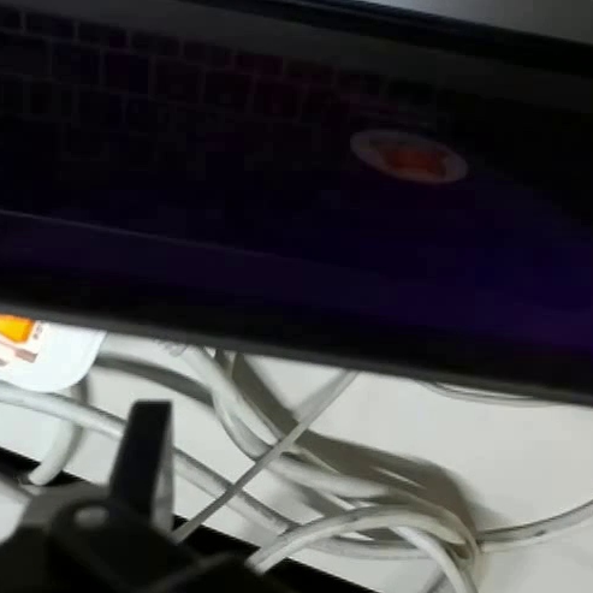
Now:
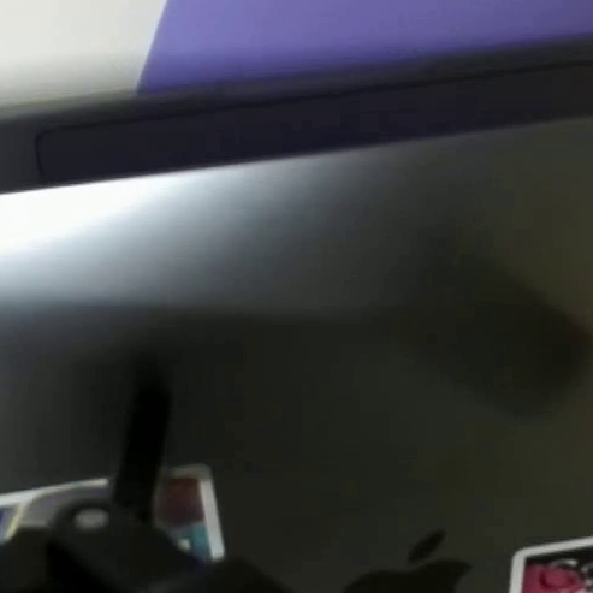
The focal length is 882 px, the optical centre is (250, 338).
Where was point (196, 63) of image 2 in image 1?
out of view
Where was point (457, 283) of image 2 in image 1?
out of view
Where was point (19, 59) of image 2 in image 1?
out of view
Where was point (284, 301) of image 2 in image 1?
out of view
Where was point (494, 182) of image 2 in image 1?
out of view
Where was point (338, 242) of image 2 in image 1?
out of view
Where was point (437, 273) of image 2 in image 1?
out of view
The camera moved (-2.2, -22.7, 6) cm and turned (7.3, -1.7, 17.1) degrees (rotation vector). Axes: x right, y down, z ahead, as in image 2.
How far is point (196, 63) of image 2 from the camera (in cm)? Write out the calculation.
In image 1: out of view, so can't triangulate
Depth ≈ 21.2 cm
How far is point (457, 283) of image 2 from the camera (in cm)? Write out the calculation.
In image 1: out of view, so can't triangulate
Depth ≈ 15.8 cm
